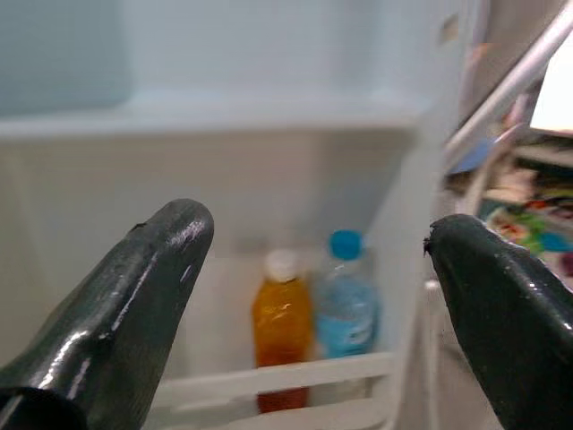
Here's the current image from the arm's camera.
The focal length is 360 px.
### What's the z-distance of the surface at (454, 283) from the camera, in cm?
Approximately 8.8 cm.

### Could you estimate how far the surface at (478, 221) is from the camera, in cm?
Somewhere near 9.0 cm.

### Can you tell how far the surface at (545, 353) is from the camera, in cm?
Looks like 6.1 cm.

